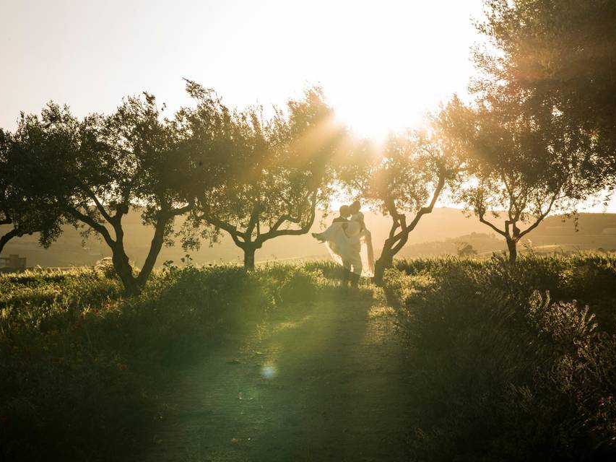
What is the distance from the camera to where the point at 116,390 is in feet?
21.2

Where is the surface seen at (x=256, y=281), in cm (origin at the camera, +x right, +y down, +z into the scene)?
(-155, 152, 1434)

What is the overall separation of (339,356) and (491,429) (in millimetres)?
4063

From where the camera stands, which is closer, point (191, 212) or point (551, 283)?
point (551, 283)

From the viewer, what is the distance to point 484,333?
7.27m

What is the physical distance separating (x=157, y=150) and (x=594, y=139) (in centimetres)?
1419

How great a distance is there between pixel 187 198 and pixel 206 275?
17.7 feet

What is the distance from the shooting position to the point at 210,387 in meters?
7.26

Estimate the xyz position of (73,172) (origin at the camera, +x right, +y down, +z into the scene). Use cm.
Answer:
(-843, -212, 1713)

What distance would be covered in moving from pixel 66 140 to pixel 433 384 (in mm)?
16566

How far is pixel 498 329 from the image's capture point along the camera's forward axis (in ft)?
24.8

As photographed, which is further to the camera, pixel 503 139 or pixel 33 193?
pixel 33 193

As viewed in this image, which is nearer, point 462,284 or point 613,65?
point 613,65

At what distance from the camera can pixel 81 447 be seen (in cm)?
513

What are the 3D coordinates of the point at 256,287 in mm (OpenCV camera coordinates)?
(-1500, 1637, 13662)

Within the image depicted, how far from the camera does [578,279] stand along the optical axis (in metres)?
14.1

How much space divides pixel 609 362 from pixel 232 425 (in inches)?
174

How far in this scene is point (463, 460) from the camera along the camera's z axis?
4.37 m

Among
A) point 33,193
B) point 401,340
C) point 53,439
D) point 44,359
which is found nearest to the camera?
point 53,439

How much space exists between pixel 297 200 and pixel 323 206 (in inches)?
168

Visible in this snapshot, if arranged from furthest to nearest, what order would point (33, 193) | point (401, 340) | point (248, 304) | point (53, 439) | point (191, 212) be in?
point (191, 212), point (33, 193), point (248, 304), point (401, 340), point (53, 439)

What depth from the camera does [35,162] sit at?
635 inches

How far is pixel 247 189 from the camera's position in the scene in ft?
73.9
